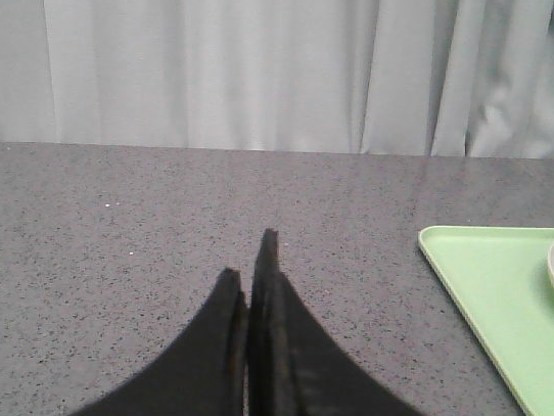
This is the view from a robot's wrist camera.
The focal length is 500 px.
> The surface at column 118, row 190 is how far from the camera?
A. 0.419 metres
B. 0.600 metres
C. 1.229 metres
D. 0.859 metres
B
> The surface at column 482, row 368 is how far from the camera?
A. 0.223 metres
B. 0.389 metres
B
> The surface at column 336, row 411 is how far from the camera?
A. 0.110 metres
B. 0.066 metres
B
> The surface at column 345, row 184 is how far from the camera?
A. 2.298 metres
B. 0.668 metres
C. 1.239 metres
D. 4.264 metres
B
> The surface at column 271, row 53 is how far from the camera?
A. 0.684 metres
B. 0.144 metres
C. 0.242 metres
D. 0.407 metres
A
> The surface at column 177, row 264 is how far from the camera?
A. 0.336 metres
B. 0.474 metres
B
